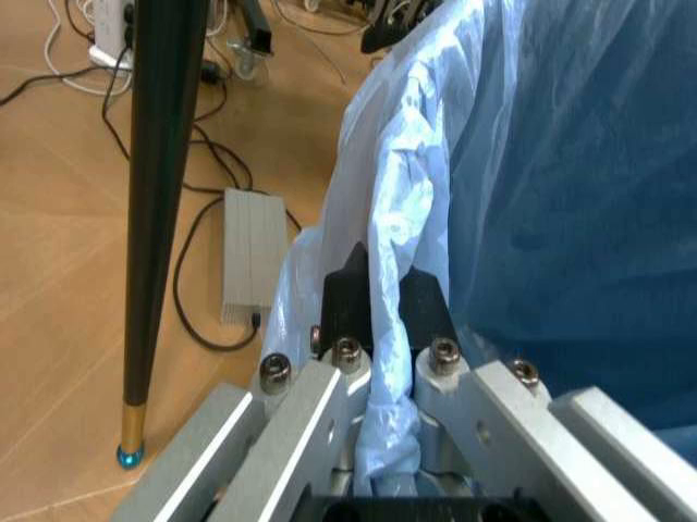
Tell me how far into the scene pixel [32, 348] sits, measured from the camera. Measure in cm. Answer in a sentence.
Pixel [32, 348] lies at roughly 50 centimeters from the camera.
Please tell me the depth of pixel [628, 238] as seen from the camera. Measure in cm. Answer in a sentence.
From the viewpoint of this photo, pixel [628, 238] is 18 centimeters away.
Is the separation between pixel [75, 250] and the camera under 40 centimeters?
no
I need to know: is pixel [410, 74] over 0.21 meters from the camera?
no
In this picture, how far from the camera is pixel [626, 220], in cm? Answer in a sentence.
Pixel [626, 220] is at a depth of 17 centimeters.
